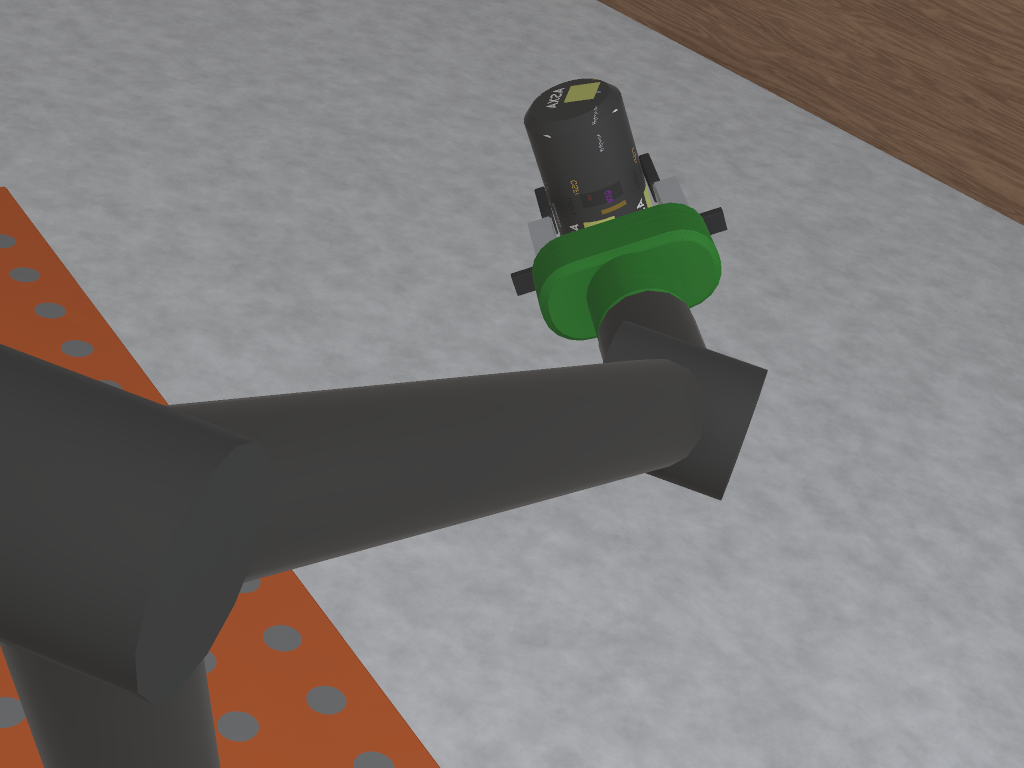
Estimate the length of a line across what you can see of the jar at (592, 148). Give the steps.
Real size ≈ 6.0 cm
Edges: (538, 166), (632, 136)
Size in the image = √((632 - 538)² + (166 - 136)²) = 99 px
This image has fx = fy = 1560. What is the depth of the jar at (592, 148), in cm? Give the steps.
Depth = focal length · real size / size in the image = 1560 · 6.0 / 99 = 94.5 cm
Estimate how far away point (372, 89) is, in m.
3.724
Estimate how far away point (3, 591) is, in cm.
36.2
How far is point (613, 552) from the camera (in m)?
2.358
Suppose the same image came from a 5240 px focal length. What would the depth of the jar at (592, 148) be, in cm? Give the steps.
Depth = focal length · real size / size in the image = 5240 · 6.0 / 99 = 317.6 cm
